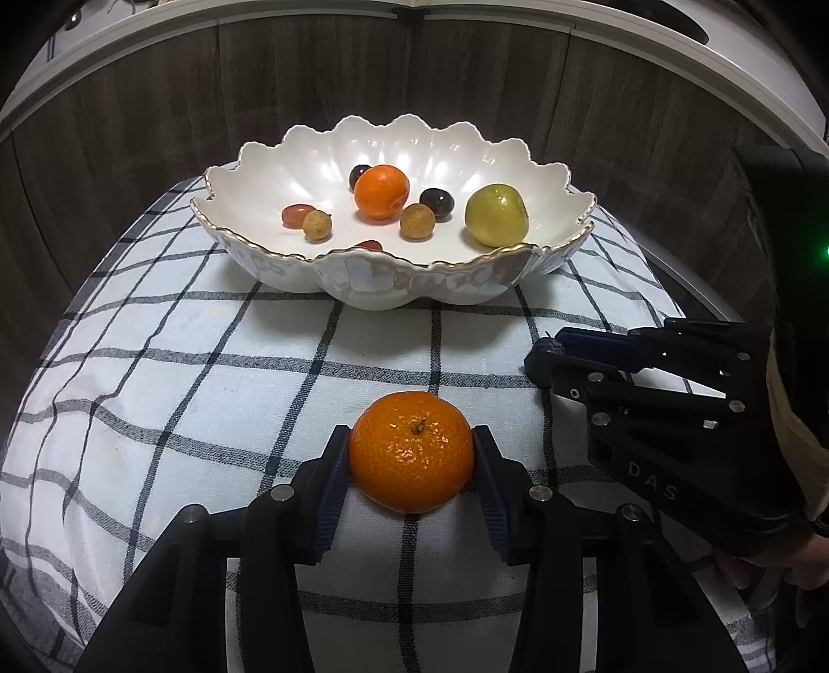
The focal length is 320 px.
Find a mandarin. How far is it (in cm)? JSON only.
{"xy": [410, 444], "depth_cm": 9.7}
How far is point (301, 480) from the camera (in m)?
0.083
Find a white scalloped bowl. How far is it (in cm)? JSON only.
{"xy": [450, 267], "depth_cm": 12.3}
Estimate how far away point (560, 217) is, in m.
0.199
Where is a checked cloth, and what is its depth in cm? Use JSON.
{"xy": [182, 382], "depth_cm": 14.3}
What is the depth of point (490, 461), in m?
0.092
